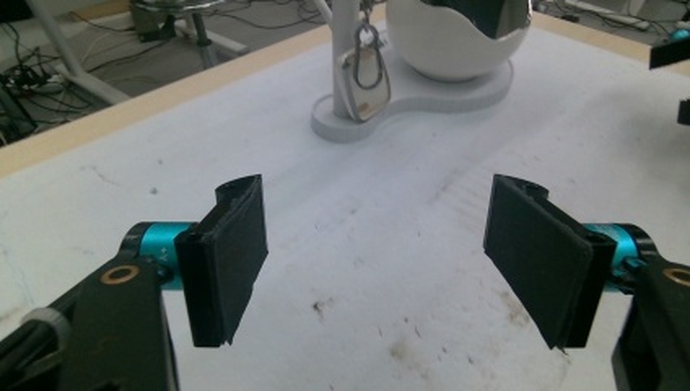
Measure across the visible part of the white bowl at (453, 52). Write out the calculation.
Physical span ≈ 11.7 cm
Opposite edges: (391, 40), (523, 40)
Span in the image = 523 − 391 = 132 px
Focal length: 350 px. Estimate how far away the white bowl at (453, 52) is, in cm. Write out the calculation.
Distance = focal length × physical span / span in the image = 350 × 11.7 / 132 = 31.0 cm
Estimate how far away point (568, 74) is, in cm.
39.8
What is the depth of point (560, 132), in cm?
32.5
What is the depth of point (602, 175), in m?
0.29
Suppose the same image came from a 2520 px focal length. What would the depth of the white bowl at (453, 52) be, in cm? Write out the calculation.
Distance = focal length × physical span / span in the image = 2520 × 11.7 / 132 = 223.4 cm
